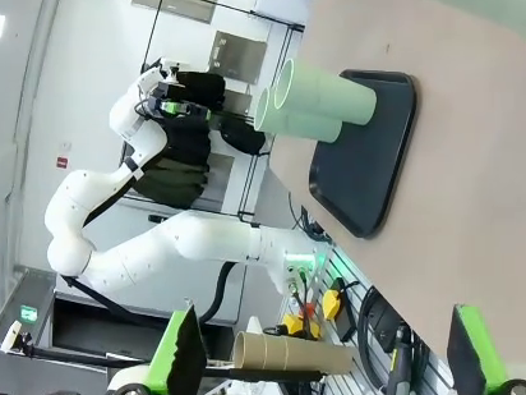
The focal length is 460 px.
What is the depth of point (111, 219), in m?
4.365
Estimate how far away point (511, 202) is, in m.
0.445
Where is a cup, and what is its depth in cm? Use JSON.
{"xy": [307, 90], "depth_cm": 71.7}
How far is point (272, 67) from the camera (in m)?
4.500
